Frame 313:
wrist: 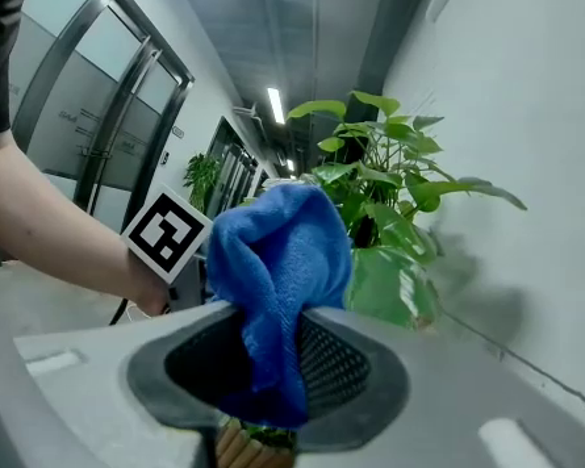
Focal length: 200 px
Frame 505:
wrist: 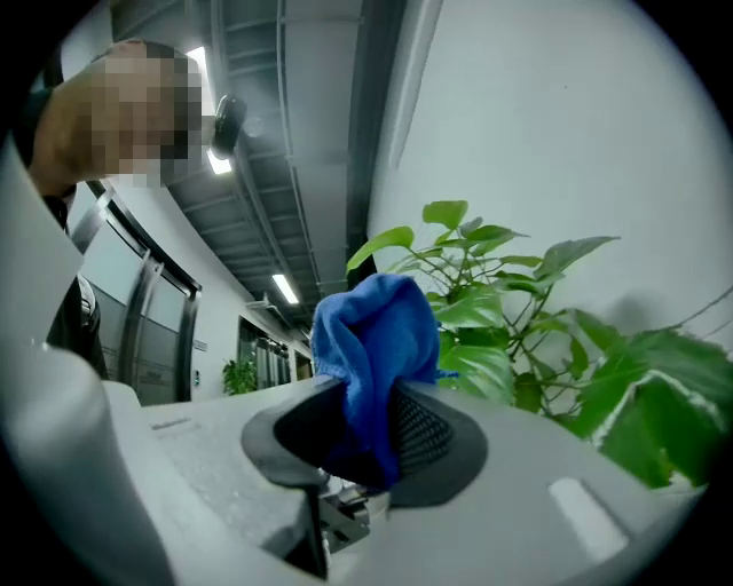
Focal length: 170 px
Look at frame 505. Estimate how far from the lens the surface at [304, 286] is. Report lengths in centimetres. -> 383.1 cm
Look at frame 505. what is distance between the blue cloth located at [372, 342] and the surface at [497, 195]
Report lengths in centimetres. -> 77.6 cm
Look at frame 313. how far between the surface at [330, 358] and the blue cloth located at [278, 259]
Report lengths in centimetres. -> 5.1 cm
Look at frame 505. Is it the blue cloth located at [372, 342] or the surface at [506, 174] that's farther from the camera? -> The surface at [506, 174]
